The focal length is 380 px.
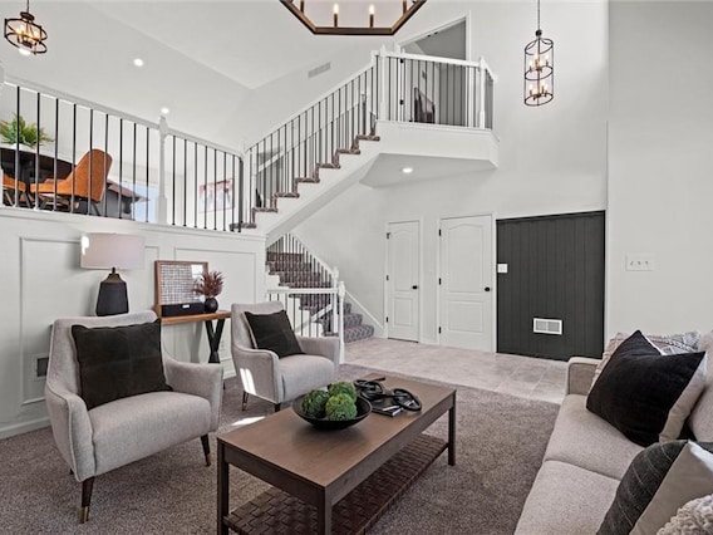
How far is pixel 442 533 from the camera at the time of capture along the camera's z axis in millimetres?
1649

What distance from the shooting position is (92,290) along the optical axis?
3.10m

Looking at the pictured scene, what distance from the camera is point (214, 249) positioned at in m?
4.01

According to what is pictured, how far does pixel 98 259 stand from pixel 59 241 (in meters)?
0.45

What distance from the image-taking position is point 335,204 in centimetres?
722

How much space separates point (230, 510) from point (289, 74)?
7.60 m

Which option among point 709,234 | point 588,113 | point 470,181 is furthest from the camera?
point 470,181

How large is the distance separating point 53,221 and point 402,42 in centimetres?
572

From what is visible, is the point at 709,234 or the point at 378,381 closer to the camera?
the point at 378,381

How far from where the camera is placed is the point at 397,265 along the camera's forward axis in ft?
21.3

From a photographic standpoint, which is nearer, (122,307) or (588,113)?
(122,307)

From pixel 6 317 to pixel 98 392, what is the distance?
1.21 meters

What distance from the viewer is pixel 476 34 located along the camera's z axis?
5721mm

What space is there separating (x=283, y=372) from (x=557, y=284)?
3.88m

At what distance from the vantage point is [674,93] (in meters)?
2.97

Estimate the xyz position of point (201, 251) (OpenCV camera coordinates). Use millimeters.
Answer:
(-1576, -160, 3888)

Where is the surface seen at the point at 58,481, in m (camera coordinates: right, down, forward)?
(-1.59, 1.14, 2.04)

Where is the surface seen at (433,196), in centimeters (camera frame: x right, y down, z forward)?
(124, -114, 609)

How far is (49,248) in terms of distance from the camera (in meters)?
2.84

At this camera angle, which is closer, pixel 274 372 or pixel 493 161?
pixel 274 372

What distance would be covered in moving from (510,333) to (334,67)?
5.60 metres

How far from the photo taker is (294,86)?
7.50 meters

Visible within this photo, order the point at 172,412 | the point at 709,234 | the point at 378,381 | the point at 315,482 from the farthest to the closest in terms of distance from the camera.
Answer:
the point at 709,234 > the point at 378,381 > the point at 172,412 > the point at 315,482
